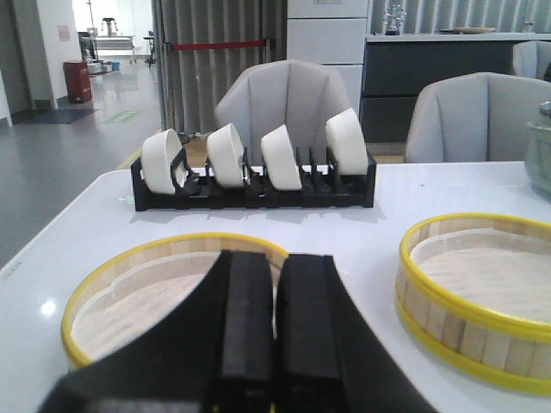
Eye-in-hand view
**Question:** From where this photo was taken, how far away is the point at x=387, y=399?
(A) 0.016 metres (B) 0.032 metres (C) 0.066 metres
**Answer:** C

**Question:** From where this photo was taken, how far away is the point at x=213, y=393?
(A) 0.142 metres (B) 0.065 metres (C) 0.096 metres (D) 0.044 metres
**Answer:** B

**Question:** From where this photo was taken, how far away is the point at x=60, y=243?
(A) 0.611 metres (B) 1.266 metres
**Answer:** A

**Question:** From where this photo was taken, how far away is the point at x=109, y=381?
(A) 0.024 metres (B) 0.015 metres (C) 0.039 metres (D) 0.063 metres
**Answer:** D

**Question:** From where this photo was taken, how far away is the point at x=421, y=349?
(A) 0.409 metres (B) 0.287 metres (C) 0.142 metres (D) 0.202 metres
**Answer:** A

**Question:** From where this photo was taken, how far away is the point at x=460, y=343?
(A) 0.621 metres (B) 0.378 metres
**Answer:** B

